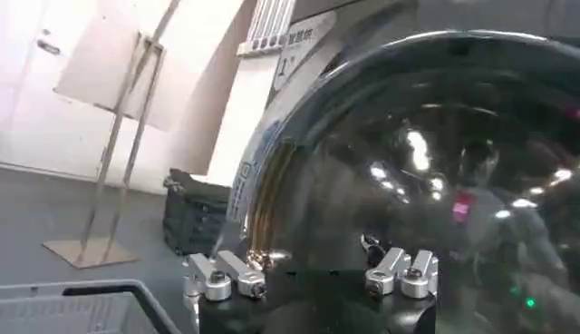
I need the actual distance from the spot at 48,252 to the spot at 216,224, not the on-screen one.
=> Taking depth into account, the spot at 48,252 and the spot at 216,224 are 0.68 m apart.
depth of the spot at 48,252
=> Along the camera's viewing axis, the spot at 48,252 is 1.20 m out.
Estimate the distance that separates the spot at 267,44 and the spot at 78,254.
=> The spot at 267,44 and the spot at 78,254 sit about 1.60 m from each other.
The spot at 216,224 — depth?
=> The spot at 216,224 lies at roughly 1.51 m from the camera.
